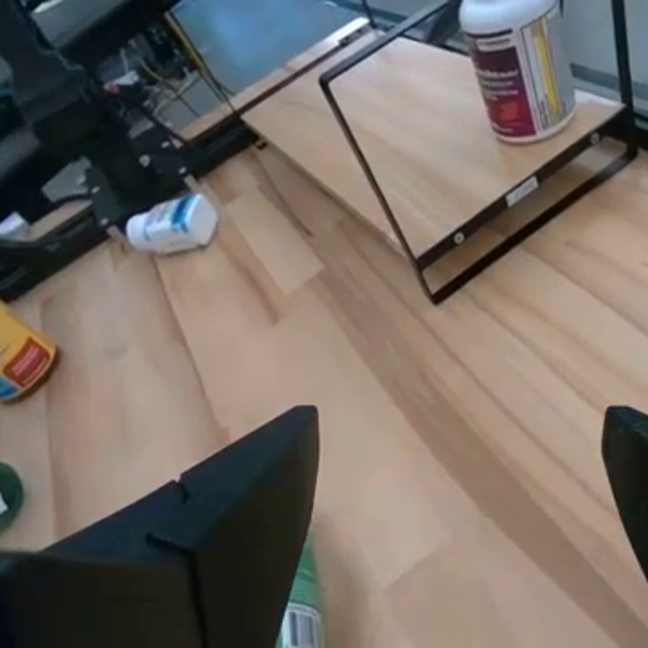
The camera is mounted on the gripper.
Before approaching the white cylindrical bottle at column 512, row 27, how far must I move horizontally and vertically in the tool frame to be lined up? 5.2 centimetres right, then 10.4 centimetres up
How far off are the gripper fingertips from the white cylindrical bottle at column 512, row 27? 33.8 centimetres
